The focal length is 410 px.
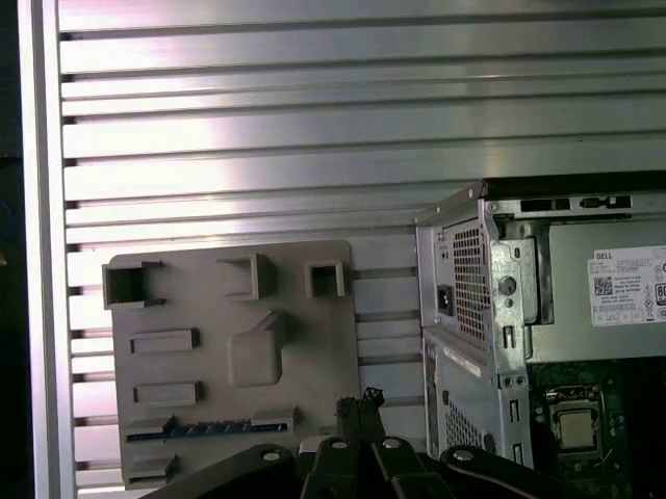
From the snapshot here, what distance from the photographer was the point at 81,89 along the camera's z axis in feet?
1.251

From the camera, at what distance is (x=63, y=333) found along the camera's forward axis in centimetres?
37.3

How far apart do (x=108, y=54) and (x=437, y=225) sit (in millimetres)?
342

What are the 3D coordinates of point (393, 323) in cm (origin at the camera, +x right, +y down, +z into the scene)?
(5.7, 6.3, 38.0)

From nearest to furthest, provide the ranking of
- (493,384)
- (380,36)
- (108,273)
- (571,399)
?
(493,384) → (108,273) → (571,399) → (380,36)

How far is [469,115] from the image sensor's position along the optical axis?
388mm

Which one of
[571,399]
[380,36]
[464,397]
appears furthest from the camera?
[380,36]

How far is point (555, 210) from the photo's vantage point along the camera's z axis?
218 mm

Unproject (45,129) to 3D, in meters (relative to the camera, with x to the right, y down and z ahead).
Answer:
(-0.267, -0.117, 0.380)

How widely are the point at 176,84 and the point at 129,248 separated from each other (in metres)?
0.159

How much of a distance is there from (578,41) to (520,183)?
28.1 cm

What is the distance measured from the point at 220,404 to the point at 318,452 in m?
0.290

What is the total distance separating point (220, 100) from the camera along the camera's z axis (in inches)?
15.09

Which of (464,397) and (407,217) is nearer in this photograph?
(464,397)

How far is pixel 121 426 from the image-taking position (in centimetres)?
36.6

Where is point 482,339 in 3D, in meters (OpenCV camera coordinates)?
(0.096, 0.054, 0.263)

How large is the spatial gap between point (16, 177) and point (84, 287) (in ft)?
3.532

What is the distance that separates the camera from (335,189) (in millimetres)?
383

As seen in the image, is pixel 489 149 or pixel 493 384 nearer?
pixel 493 384

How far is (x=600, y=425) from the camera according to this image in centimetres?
36.2

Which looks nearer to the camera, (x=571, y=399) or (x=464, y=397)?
(x=464, y=397)

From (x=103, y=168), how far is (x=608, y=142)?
1.564 ft

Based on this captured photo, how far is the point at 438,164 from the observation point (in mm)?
386
